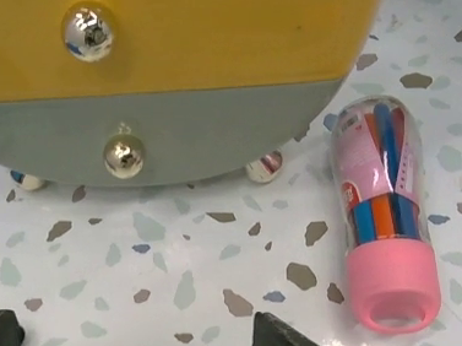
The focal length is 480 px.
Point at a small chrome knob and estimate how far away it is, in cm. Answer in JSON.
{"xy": [88, 34], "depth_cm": 18.3}
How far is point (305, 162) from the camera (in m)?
0.313
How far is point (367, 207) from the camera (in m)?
0.252
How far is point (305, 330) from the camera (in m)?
0.260
